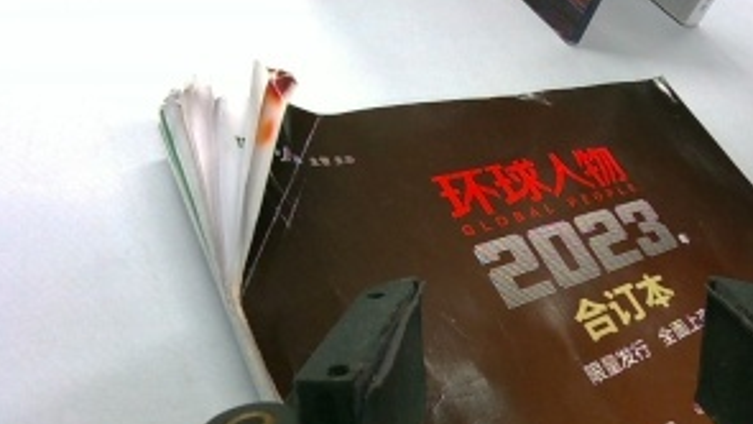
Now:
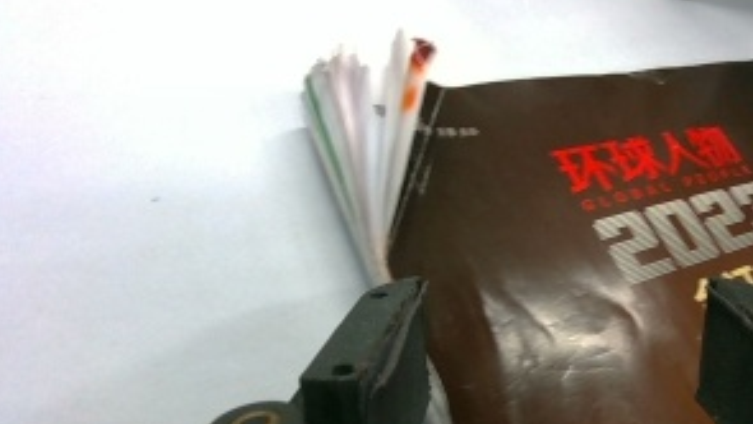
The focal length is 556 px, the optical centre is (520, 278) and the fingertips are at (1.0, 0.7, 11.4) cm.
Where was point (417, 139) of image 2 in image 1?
[282, 170]
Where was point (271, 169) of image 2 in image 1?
[126, 204]
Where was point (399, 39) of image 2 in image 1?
[256, 70]
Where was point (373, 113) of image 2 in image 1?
[233, 145]
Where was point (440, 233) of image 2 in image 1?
[307, 266]
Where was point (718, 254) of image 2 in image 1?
[600, 273]
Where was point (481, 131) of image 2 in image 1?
[357, 159]
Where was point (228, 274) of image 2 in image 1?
[70, 320]
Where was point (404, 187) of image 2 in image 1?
[264, 221]
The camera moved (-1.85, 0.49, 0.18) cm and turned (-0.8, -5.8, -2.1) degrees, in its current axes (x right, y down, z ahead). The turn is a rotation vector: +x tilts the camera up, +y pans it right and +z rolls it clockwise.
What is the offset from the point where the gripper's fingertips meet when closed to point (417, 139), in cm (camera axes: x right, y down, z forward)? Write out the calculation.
In image 1: (282, 170)
Lens distortion: small
Without the rotation = (282, 170) rotated by (0.8, 5.8, 2.1) degrees = (350, 159)
Parallax in x = 350 − 417 = -67 px
Pixels from centre = 350 − 520 = -170 px
Depth = (focal length × move right − pixels from centre × move ahead) / parallax = (556 × (-1.85) − (-170) × 0.18) / (-67) = (-1028.6 − (-30.6)) / (-67) = -998 / (-67) = 14.9 cm
Right of the camera = (x − centre x) × depth / focal length = (417 − 520) × 14.9 / 556 = -2.8 cm
Down from the camera = (y − centre y) × depth / focal length = (139 − 278) × 14.9 / 556 = -3.7 cm
From the fingertips = (right, down, depth) − fingertips = (-2.8, -3.7, 14.9) − (1.0, 0.7, 11.4) = (-3.8, -4.4, 3.5) cm
Would the fingertips close on that exact spot? no
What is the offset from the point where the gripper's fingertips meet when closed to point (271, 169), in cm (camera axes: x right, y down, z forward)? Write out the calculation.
In image 1: (126, 204)
Lens distortion: small
Without the rotation = (126, 204) rotated by (0.8, 5.8, 2.1) degrees = (207, 188)
Parallax in x = 207 − 271 = -64 px
Pixels from centre = 207 − 520 = -313 px
Depth = (focal length × move right − pixels from centre × move ahead) / parallax = (556 × (-1.85) − (-313) × 0.18) / (-64) = (-1028.6 − (-56.34)) / (-64) = -972.26 / (-64) = 15.2 cm
Right of the camera = (x − centre x) × depth / focal length = (271 − 520) × 15.2 / 556 = -6.8 cm
Down from the camera = (y − centre y) × depth / focal length = (169 − 278) × 15.2 / 556 = -3.0 cm
From the fingertips = (right, down, depth) − fingertips = (-6.8, -3.0, 15.2) − (1.0, 0.7, 11.4) = (-7.8, -3.7, 3.8) cm
Would the fingertips close on that exact spot? no
